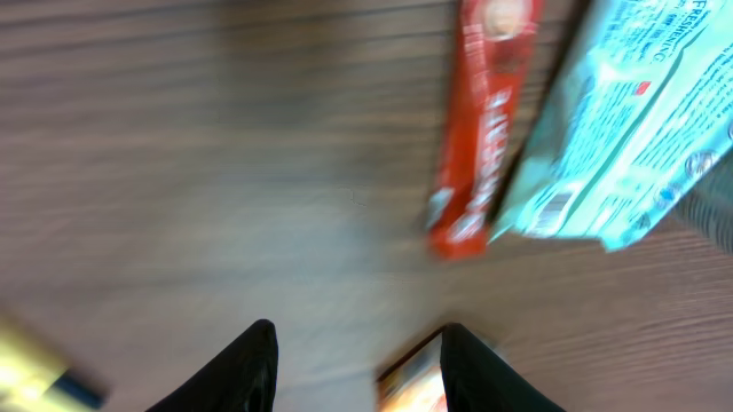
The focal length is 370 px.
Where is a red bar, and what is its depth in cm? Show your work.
Location: (481, 127)
Endpoints: (446, 119), (510, 132)
Size in the image = √((510 − 446)² + (132 − 119)²) = 65 px
Physical size ≈ 2.7 cm
Depth = focal length × physical size ÷ size in the image = 370 × 2.7 ÷ 65 = 15.4 cm
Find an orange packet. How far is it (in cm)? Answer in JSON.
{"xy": [415, 383], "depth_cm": 23.0}
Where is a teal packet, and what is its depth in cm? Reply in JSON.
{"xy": [624, 127], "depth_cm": 13.7}
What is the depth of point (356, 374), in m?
0.24
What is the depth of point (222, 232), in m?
0.17
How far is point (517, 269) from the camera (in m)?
0.21
